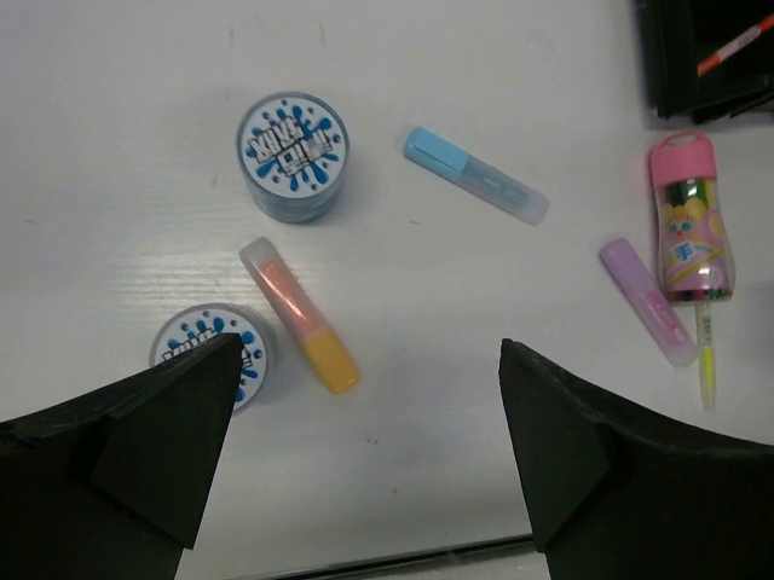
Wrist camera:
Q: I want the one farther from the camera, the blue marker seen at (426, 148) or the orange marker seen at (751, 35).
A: the orange marker
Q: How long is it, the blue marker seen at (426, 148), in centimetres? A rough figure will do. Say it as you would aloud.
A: twelve centimetres
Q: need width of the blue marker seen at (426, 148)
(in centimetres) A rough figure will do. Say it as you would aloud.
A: two centimetres
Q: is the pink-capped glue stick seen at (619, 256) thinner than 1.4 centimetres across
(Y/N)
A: N
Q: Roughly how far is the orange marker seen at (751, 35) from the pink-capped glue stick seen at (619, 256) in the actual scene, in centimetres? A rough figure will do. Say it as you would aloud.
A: twenty-three centimetres
